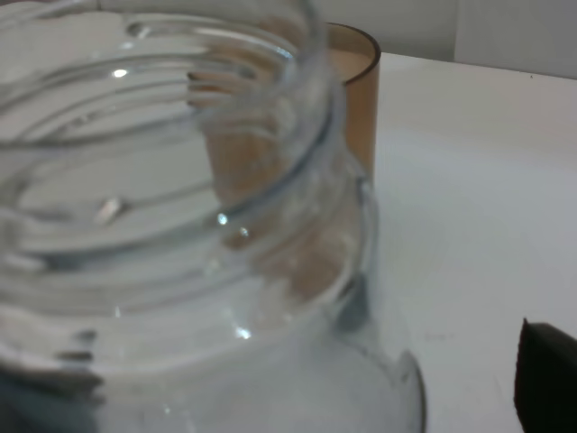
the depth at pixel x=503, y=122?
Somewhere near 13.4in.

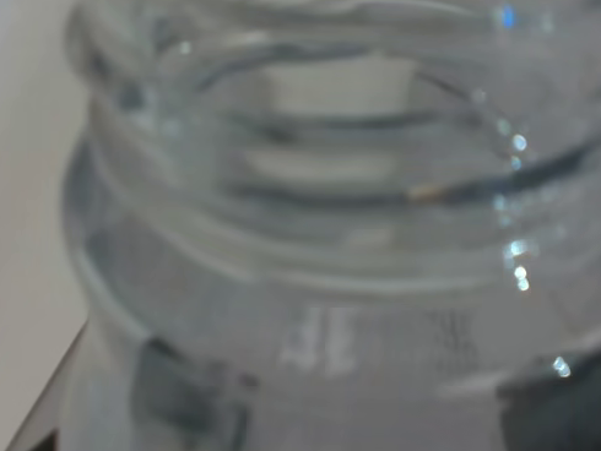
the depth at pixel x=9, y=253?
Somewhere near 10.6in.

